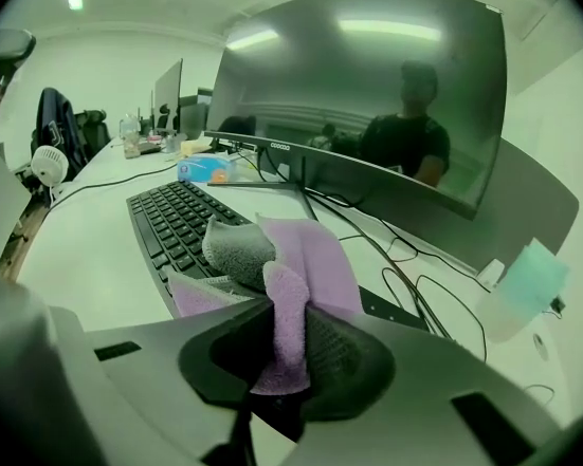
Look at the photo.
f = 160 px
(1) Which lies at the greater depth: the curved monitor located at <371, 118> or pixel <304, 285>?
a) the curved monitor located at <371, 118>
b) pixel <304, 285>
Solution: a
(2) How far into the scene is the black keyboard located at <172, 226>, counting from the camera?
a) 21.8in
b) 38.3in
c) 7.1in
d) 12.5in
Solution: c
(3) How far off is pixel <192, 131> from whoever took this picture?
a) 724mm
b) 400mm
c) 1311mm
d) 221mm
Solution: a
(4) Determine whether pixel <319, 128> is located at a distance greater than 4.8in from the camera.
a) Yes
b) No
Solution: a
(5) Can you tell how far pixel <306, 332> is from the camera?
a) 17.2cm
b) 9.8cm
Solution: b
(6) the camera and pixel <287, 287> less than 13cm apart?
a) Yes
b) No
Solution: a
